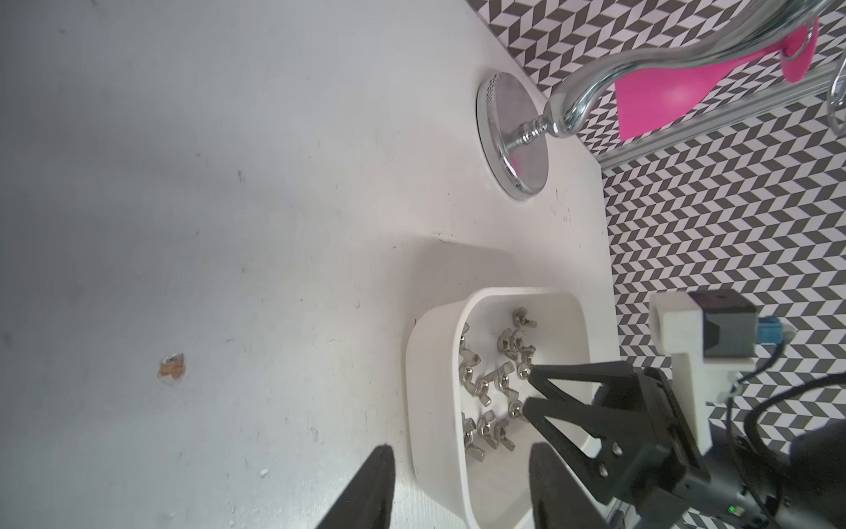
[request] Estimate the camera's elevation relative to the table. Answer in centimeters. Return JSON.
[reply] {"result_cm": 19.1}
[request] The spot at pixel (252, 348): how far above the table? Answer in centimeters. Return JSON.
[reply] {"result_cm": 0.0}
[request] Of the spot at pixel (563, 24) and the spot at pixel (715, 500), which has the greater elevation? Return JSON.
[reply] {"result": "spot at pixel (715, 500)"}
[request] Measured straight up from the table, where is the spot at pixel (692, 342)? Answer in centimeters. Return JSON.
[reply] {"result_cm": 17.3}
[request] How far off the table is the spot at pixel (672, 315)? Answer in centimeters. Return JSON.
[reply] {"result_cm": 16.6}
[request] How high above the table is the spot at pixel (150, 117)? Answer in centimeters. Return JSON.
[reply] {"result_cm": 0.0}
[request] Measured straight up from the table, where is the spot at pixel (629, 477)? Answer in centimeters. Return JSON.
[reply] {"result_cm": 13.1}
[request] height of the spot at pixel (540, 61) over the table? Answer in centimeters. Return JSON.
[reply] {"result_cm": 2.7}
